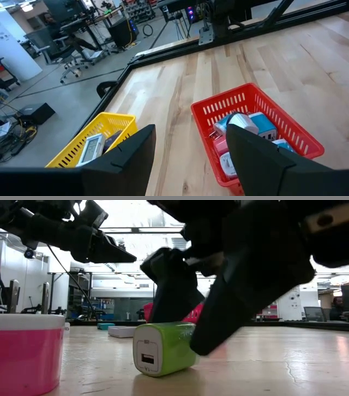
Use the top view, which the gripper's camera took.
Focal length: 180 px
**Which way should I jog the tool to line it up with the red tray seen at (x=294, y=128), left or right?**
right

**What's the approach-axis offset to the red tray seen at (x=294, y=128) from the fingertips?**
8.7 cm

